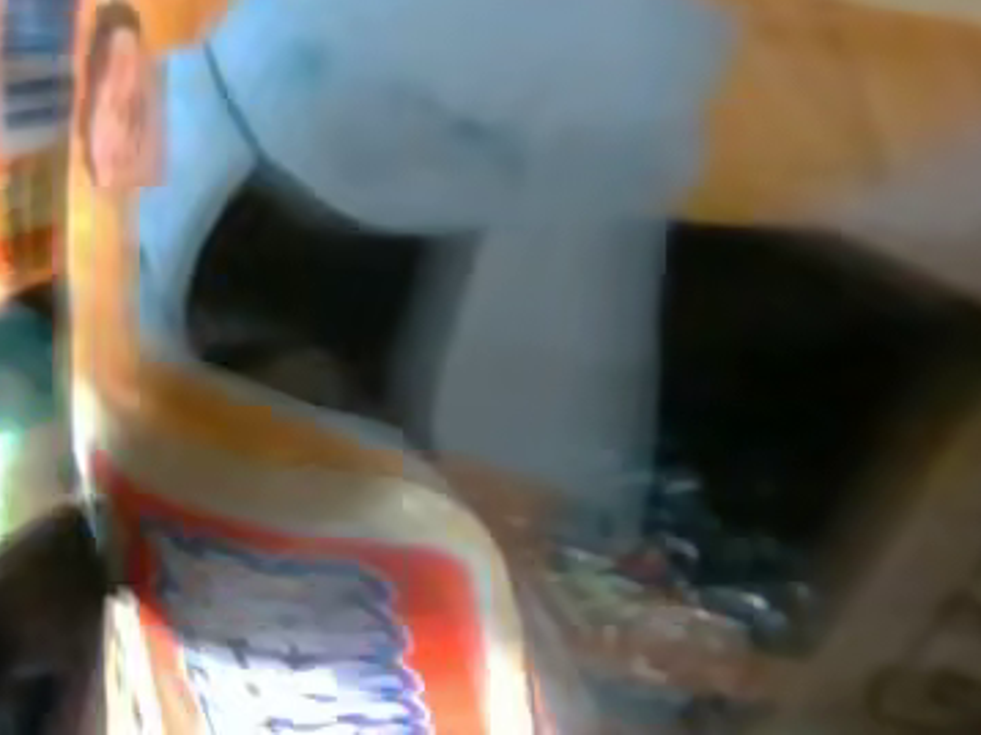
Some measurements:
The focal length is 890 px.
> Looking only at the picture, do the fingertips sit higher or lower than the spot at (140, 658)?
higher
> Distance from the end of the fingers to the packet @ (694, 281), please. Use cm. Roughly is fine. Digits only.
5
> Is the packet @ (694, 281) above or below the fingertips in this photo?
above
